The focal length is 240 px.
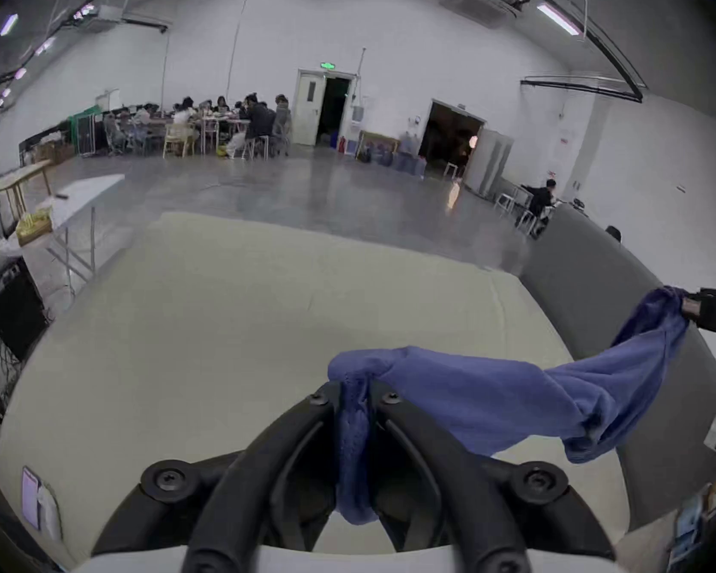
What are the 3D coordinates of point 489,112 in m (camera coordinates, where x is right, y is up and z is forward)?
(3.660, 4.698, 4.931)

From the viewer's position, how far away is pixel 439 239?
9.056ft

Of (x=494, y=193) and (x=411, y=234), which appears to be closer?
(x=411, y=234)

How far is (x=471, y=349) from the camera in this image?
0.724 meters

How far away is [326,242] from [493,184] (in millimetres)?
6114

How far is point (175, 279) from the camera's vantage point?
0.659 meters

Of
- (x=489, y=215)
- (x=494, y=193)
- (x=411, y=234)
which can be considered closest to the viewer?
(x=411, y=234)

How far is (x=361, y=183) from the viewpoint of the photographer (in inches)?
152.78

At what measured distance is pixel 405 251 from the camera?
44.32 inches

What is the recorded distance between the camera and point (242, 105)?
10.199 feet

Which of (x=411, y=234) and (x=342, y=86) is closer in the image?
(x=411, y=234)

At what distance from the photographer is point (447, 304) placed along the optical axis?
0.883 metres

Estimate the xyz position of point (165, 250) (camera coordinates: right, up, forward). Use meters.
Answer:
(-0.750, 0.133, 0.749)

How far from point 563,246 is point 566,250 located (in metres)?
0.029

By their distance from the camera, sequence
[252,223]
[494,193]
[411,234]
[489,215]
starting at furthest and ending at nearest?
[494,193]
[489,215]
[411,234]
[252,223]

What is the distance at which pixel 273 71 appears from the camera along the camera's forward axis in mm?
4296

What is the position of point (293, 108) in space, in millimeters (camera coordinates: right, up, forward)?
(-1644, 4574, 5024)

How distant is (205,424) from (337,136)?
690.5 centimetres

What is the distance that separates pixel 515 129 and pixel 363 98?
4.415m

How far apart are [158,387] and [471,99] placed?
25.001 feet

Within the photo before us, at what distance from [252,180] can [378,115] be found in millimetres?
4120

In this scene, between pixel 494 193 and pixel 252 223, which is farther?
pixel 494 193

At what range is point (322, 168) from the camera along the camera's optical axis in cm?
417.8
